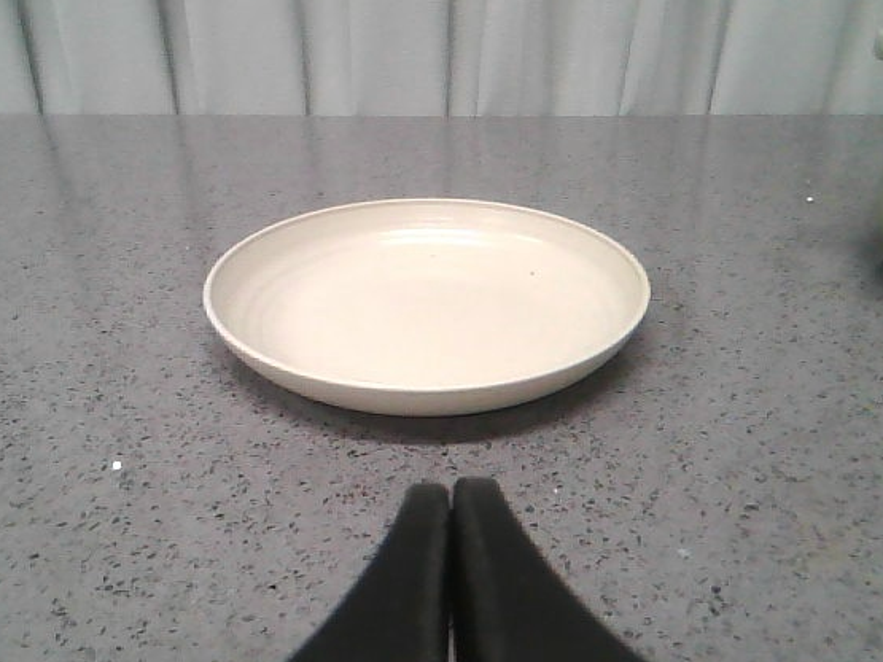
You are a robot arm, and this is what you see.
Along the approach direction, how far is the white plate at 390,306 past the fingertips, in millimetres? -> 256
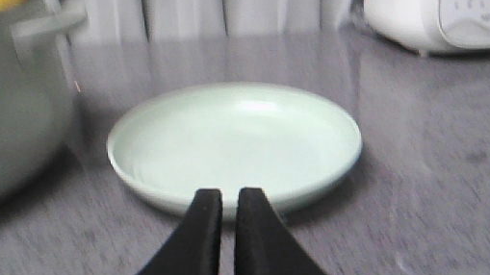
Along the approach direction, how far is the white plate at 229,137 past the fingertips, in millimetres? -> 284
